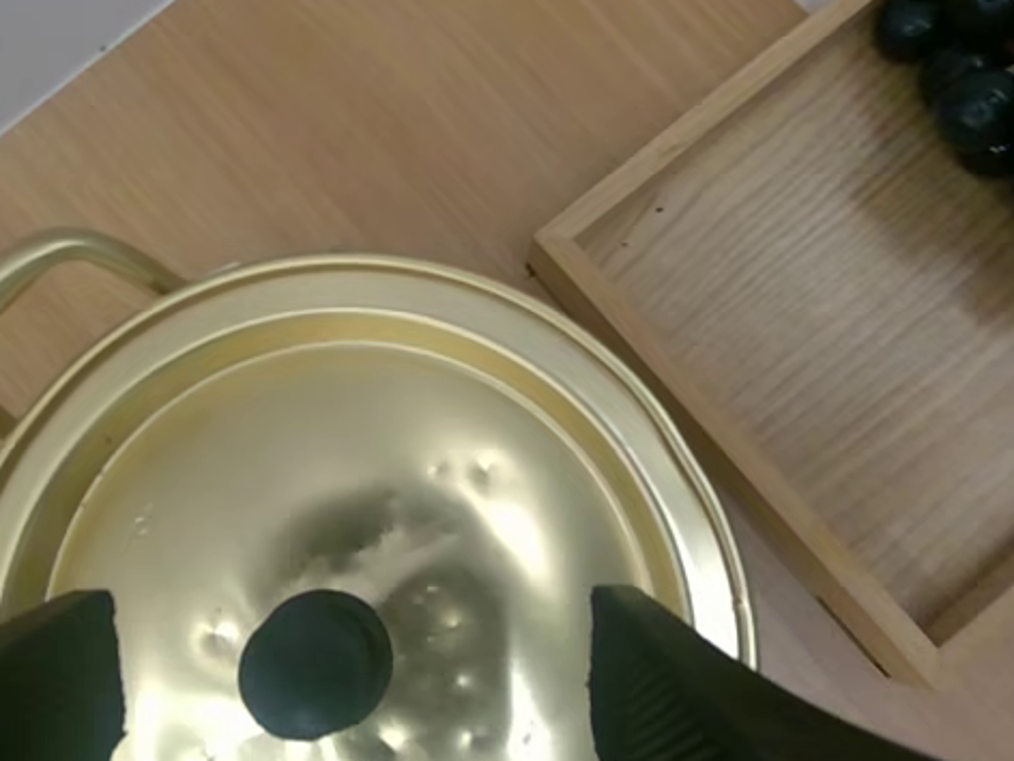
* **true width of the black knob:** 0.03m
